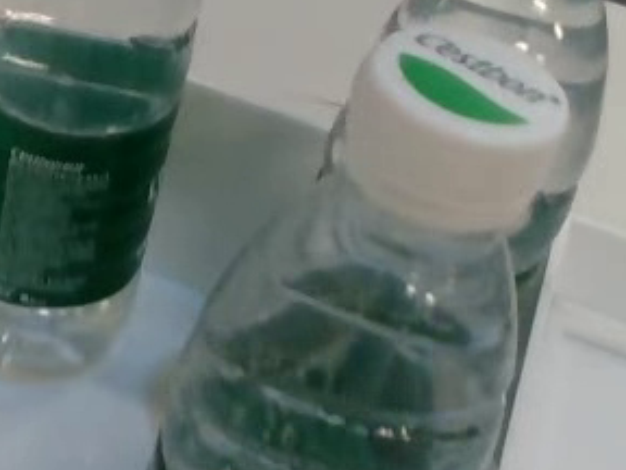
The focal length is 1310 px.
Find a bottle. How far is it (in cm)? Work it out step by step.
Pixel: (344, 366)
Edges: (211, 294), (496, 430)
Apparent size = √((496 − 211)² + (430 − 294)²) = 316 px
Actual size ≈ 5.6 cm
Depth = focal length × actual size ÷ apparent size = 1310 × 5.6 ÷ 316 = 23.2 cm
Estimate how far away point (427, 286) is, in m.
0.21
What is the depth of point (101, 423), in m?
0.39
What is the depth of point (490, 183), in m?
0.20
